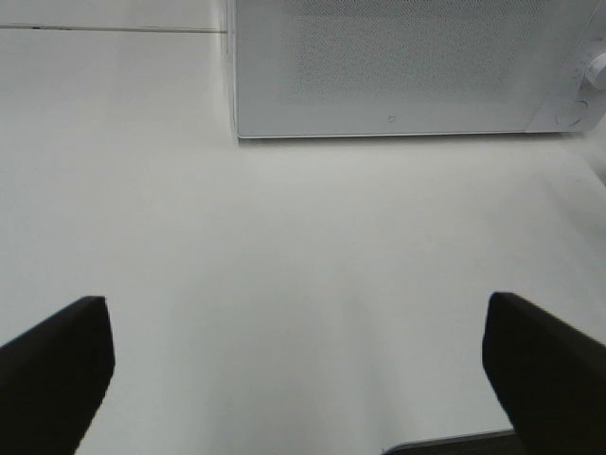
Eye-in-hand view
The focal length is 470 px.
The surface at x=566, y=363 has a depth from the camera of 9 centimetres.
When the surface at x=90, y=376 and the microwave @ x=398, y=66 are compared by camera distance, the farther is the microwave @ x=398, y=66.
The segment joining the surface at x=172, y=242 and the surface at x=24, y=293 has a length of 13 centimetres.
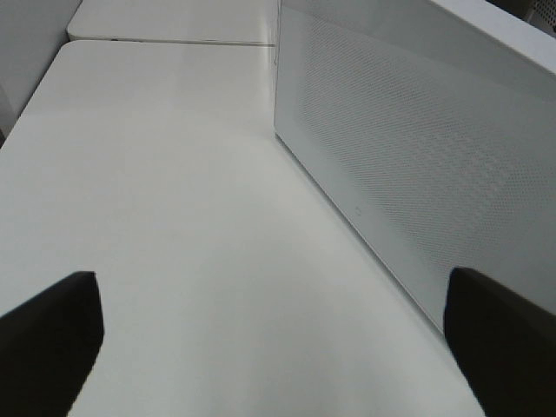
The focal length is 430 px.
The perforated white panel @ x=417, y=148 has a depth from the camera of 32 centimetres.
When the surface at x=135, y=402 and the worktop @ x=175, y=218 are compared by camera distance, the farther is the worktop @ x=175, y=218.
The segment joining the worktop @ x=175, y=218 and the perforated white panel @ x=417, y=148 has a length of 25 centimetres.
